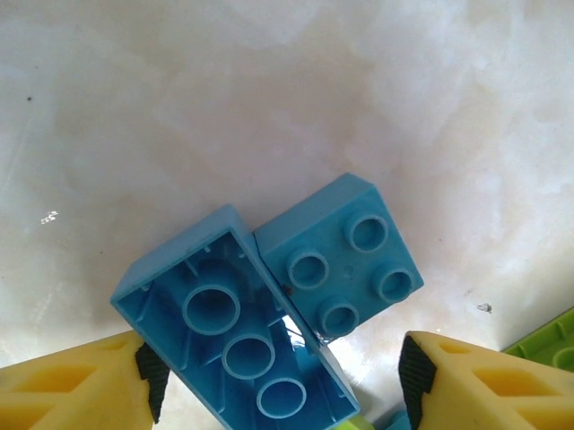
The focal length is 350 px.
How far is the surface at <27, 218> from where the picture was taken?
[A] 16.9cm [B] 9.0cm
B
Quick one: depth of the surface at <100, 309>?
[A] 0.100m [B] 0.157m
A
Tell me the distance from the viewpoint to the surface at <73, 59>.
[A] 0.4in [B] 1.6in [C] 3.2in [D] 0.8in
C
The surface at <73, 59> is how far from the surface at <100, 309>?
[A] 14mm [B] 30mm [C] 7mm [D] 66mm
D
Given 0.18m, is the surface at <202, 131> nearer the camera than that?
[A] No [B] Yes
B
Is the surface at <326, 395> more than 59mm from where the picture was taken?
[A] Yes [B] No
A
